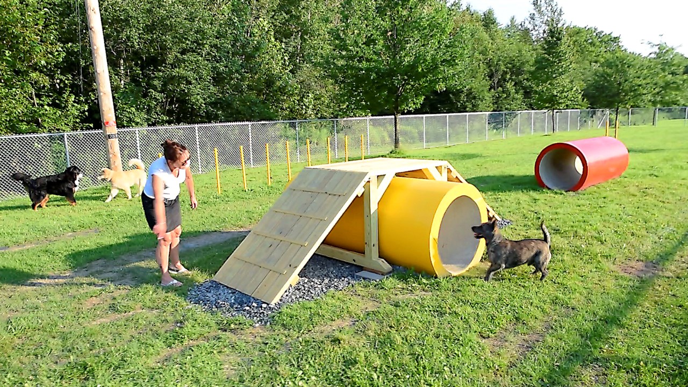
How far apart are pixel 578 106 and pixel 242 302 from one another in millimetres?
38189

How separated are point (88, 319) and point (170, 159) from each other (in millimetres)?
1829

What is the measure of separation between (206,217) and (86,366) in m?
5.50

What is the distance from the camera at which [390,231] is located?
17.9ft

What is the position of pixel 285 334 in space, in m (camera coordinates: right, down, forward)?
(-0.53, 1.27, 4.02)

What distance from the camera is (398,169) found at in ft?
18.8

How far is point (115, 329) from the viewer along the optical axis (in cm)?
425

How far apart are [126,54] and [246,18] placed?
7347 mm

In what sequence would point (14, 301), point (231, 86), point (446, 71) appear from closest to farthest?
point (14, 301), point (446, 71), point (231, 86)

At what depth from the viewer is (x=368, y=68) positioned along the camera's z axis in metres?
18.5

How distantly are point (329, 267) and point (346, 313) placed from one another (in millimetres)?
1473

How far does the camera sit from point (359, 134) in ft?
70.6

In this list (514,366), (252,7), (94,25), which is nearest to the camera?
(514,366)

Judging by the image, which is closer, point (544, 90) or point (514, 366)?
point (514, 366)

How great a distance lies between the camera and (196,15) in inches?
820

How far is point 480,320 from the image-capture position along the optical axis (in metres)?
4.10

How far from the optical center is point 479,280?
5070 mm

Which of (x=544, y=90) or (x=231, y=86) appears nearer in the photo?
(x=231, y=86)

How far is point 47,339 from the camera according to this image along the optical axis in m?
4.12

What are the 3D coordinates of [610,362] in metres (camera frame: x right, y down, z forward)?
(2.03, 1.29, 3.39)

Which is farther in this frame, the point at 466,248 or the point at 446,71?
the point at 446,71

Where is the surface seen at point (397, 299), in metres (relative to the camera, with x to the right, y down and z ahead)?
(0.56, 1.11, 4.67)

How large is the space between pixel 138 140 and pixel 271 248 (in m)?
11.5
